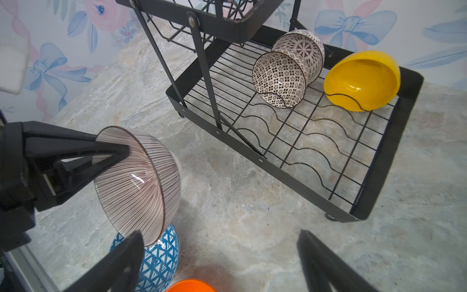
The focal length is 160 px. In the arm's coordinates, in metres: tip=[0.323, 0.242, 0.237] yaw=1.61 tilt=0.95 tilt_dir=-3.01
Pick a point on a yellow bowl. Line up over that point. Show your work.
Yellow bowl: pixel (363, 77)
Going straight down, the gripper lands at: (236, 237)
Error right in the picture ≈ 0.260 m
Error up in the picture ≈ 0.249 m
Picture right, in the arm's axes = (cos(yaw), sin(yaw)) = (cos(1.61), sin(1.61)) = (-0.039, 0.999)
Picture up, in the arm's axes = (-sin(yaw), cos(yaw)) = (-0.999, -0.039)
Move = error right × picture right + error up × picture up = 0.260 × (-0.039, 0.999) + 0.249 × (-0.999, -0.039) = (-0.259, 0.250) m
New position = tip + move = (0.323, 0.242) + (-0.259, 0.250) = (0.064, 0.492) m
Length of the move = √((-0.259)² + 0.250²) = 0.360 m
Lined up before moving (within 0.02 m)? 0.360 ≥ 0.02, so no
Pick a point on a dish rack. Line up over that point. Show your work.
Dish rack: pixel (326, 149)
Going straight down, the gripper lands at: (236, 237)
Error right in the picture ≈ 0.187 m
Error up in the picture ≈ 0.142 m
Picture right, in the arm's axes = (cos(yaw), sin(yaw)) = (cos(1.61), sin(1.61)) = (-0.039, 0.999)
Picture up, in the arm's axes = (-sin(yaw), cos(yaw)) = (-0.999, -0.039)
Move = error right × picture right + error up × picture up = 0.187 × (-0.039, 0.999) + 0.142 × (-0.999, -0.039) = (-0.149, 0.181) m
New position = tip + move = (0.323, 0.242) + (-0.149, 0.181) = (0.174, 0.423) m
Length of the move = √((-0.149)² + 0.181²) = 0.234 m
Lined up before moving (within 0.02 m)? 0.234 ≥ 0.02, so no
